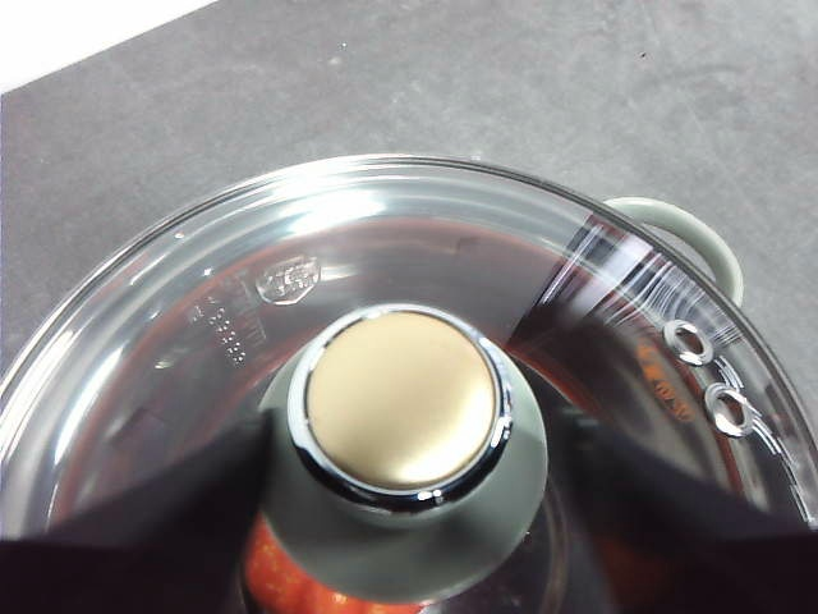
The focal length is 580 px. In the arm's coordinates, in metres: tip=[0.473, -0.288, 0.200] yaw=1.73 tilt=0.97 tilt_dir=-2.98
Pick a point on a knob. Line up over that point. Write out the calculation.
Knob: at (399, 401)
Where the gripper would land: (418, 425)
Gap right in the picture ≈ -0.004 m
Gap up in the picture ≈ 0.000 m
Picture right, in the arm's axes = (cos(yaw), sin(yaw)) = (cos(1.73), sin(1.73)) = (-0.159, 0.987)
Picture up, in the arm's axes = (-sin(yaw), cos(yaw)) = (-0.987, -0.159)
Move = gap right × picture right + gap up × picture up = -0.004 × (-0.159, 0.987) + 0.000 × (-0.987, -0.159) = (0.001, -0.004) m
New position = tip + move = (0.473, -0.288) + (0.001, -0.004) = (0.474, -0.292) m
Distance to move = √(0.001² + (-0.004)²) = 0.004 m
Already lined up (within 0.02 m)? 0.004 < 0.02, so yes
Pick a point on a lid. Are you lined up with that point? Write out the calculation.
Lid: at (385, 244)
Where the gripper would land: (418, 425)
Gap right in the picture ≈ -0.013 m
Gap up in the picture ≈ 0.094 m
Picture right, in the arm's axes = (cos(yaw), sin(yaw)) = (cos(1.73), sin(1.73)) = (-0.159, 0.987)
Picture up, in the arm's axes = (-sin(yaw), cos(yaw)) = (-0.987, -0.159)
Move = gap right × picture right + gap up × picture up = -0.013 × (-0.159, 0.987) + 0.094 × (-0.987, -0.159) = (-0.091, -0.028) m
New position = tip + move = (0.473, -0.288) + (-0.091, -0.028) = (0.382, -0.316) m
Distance to move = √((-0.091)² + (-0.028)²) = 0.095 m
Lined up (within 0.02 m)? 0.095 ≥ 0.02, so no
